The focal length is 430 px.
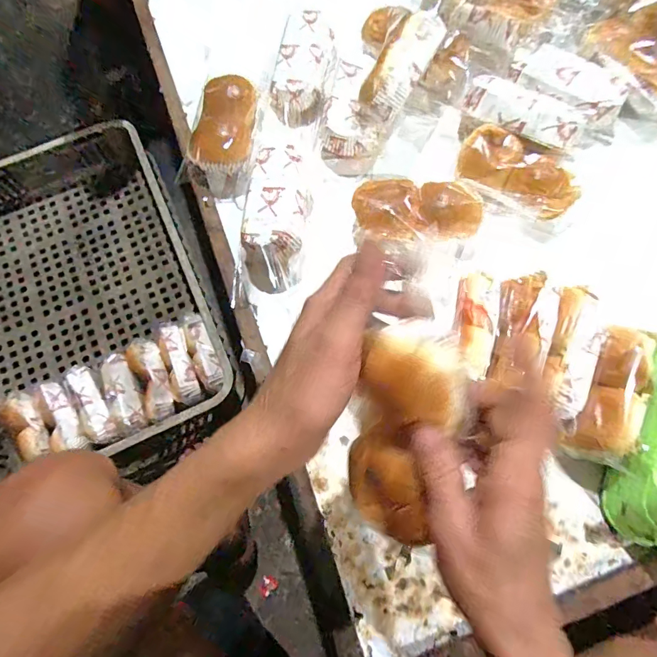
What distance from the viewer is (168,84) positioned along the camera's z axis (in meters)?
0.565

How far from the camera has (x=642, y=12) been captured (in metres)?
0.534

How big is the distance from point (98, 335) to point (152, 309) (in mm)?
103

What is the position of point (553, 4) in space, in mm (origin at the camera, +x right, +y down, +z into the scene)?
(293, -422, 558)

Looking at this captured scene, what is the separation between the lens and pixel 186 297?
0.794 metres

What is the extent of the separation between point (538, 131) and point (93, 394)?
718mm

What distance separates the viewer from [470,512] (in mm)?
220

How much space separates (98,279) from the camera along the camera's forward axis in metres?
0.801

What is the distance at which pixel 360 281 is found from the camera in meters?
0.218

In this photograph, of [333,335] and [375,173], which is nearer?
[333,335]

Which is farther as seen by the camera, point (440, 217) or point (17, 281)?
point (17, 281)

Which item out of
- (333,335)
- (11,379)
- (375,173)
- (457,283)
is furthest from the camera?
(11,379)

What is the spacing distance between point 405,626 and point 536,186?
460 millimetres

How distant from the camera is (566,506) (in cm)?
41.4

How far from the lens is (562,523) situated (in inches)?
16.15

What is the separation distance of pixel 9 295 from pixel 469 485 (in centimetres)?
88.7

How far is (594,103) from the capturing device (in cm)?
50.3

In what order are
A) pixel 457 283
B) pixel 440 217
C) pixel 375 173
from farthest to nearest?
pixel 375 173 → pixel 440 217 → pixel 457 283

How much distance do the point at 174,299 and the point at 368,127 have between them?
47.3 cm

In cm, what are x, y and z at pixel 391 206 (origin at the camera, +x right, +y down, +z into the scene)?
(6.9, -13.4, 47.2)

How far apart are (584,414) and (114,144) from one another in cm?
92.9

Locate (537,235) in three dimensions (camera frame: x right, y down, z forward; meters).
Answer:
(0.235, -0.105, 0.483)

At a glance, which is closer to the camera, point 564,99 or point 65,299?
point 564,99
